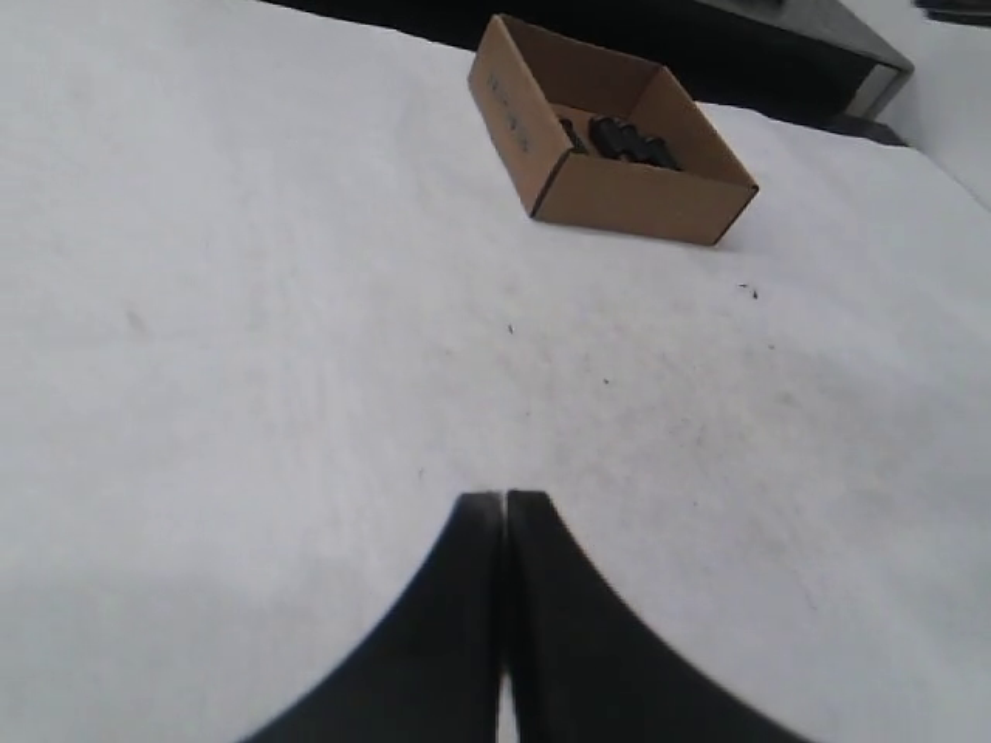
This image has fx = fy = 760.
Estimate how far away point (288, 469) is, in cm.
27.7
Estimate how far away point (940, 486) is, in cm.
43.5
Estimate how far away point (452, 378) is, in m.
0.342
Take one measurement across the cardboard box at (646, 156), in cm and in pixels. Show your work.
Actual span ≈ 19.3 cm
Endpoints: (478, 103), (755, 191)
Span in pixels = √((755 - 478)² + (191 - 103)²) = 291 px
